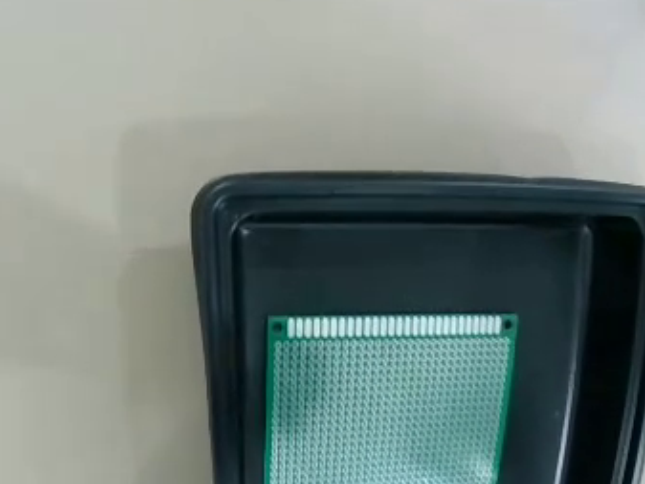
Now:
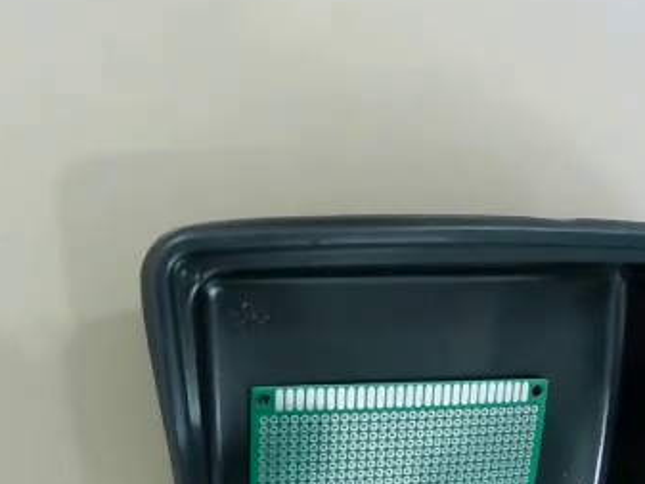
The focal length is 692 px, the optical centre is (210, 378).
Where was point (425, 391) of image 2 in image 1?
[413, 322]
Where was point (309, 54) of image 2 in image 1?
[325, 39]
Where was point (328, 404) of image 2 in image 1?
[331, 332]
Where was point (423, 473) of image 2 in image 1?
[412, 394]
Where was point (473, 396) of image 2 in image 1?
[453, 328]
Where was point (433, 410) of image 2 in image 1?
[420, 339]
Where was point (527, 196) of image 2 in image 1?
[501, 159]
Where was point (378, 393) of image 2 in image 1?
[373, 323]
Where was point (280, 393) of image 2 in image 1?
[291, 321]
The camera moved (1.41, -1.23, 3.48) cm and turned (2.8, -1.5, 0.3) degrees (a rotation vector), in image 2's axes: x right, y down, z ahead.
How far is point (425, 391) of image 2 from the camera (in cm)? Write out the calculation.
Match in image 1: (413, 322)
Lens distortion: too large to triangulate
Depth by eye ≈ 16.9 cm
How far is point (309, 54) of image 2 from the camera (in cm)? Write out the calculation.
Match in image 1: (325, 39)
Lens distortion: too large to triangulate
Depth by eye ≈ 14.8 cm
